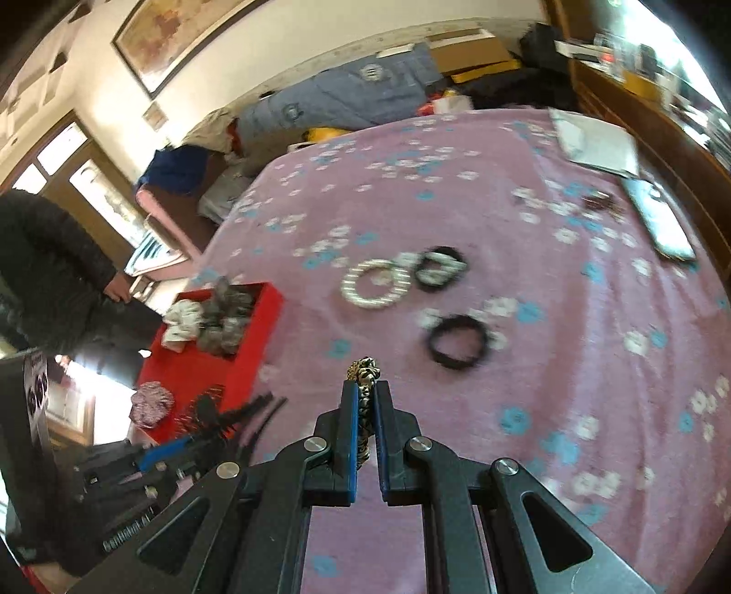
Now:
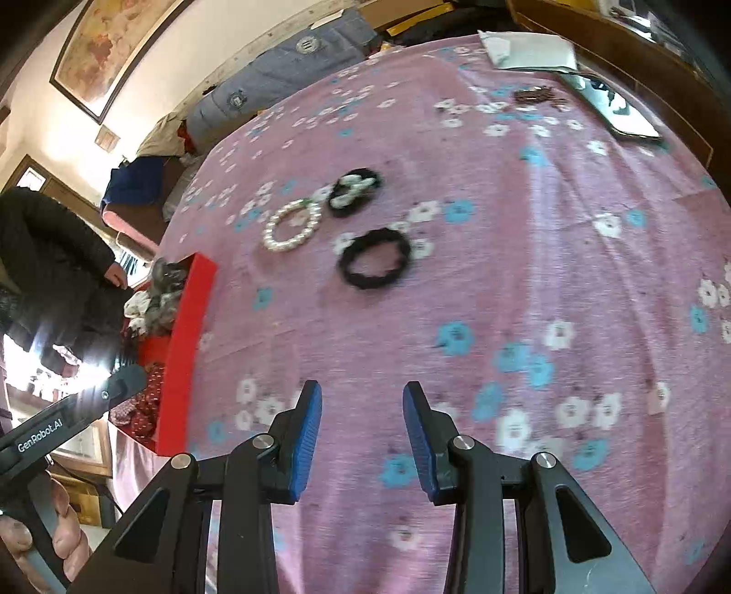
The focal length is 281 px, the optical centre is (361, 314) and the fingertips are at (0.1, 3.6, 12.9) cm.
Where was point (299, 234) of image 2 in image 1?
[385, 296]
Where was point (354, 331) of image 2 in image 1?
[432, 401]
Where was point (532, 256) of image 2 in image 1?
[579, 363]
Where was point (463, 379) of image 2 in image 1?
[514, 452]
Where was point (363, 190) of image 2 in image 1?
[454, 274]
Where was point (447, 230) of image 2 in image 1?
[518, 328]
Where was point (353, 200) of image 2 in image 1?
[445, 281]
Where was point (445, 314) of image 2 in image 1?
[510, 400]
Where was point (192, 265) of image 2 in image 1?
[260, 294]
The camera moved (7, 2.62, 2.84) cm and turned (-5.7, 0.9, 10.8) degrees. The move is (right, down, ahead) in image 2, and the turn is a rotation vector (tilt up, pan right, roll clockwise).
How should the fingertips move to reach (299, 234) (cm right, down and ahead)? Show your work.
Same point in image 1: (385, 296)
Lens distortion: small
Corrected for the turn = (385, 296) rotated by (5.7, -0.9, -10.8) degrees = (374, 264)
Parallax in x = 374 - 299 = 75 px
Pixels from centre = 374 - 361 = 13 px
Depth = (focal length * move right - pixels from centre * move ahead) / parallax = (281 * 7 - 13 * 2.84) / 75 = (1967 - 36.92) / 75 = 1930.08 / 75 = 25.7 cm
Right of the camera: about -5.9 cm
Down from the camera: about -7.7 cm
Offset = (right, down, depth) - fingertips = (-5.9, -7.7, 25.7) - (0.1, 3.6, 12.9) = (-6.0, -11.3, 12.8) cm
Between the fingers? no
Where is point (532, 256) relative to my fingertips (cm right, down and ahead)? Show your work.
Same point in image 1: (579, 363)
Lens distortion: too large to triangulate
Estimated depth: about 15.5 cm
Right of the camera: about 11.1 cm
Down from the camera: about -3.8 cm
Offset = (right, down, depth) - fingertips = (11.1, -3.8, 15.5) - (0.1, 3.6, 12.9) = (11.0, -7.4, 2.6) cm
Between the fingers? no
